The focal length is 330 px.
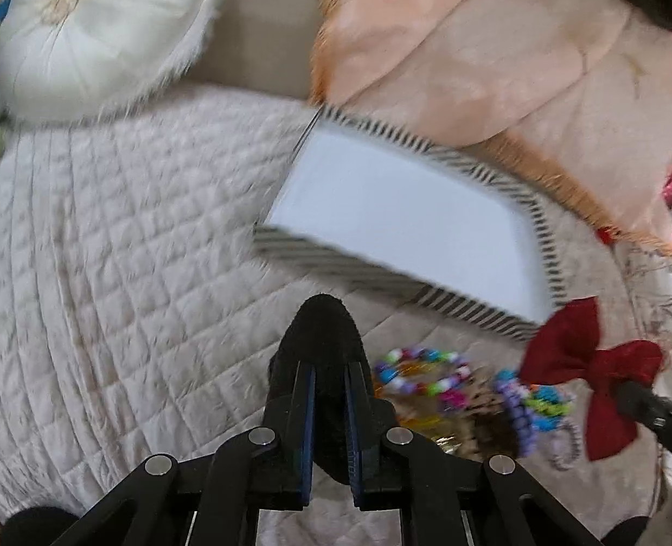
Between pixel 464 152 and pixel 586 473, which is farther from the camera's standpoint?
pixel 464 152

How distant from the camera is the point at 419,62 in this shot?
0.41m

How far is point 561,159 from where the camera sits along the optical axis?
45.2 cm

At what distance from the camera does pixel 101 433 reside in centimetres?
16.1

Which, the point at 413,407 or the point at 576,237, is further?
the point at 576,237

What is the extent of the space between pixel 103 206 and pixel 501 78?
0.53 m

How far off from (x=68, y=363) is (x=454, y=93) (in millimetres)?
543

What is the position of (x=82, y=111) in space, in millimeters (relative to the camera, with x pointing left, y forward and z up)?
(324, 304, 217)

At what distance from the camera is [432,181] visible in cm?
41.2

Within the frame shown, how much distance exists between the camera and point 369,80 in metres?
0.42

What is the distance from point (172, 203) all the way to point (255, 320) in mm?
149

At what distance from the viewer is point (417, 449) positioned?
0.07 m

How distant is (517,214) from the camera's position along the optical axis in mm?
437

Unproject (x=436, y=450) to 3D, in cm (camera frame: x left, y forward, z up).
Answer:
(-2.4, 6.9, -4.1)

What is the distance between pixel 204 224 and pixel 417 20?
37.8 cm

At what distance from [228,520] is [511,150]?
565mm

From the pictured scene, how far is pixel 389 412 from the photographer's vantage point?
88 mm

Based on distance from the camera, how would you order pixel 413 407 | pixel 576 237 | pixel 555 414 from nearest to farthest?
1. pixel 413 407
2. pixel 555 414
3. pixel 576 237

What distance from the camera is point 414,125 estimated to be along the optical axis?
45.6 cm

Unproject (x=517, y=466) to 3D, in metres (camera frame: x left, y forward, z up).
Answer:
(-0.043, 0.060, -0.044)

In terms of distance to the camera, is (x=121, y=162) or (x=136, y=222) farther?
(x=121, y=162)

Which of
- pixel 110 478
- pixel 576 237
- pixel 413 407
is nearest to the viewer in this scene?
pixel 110 478

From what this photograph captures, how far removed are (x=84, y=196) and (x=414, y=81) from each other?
0.45 m
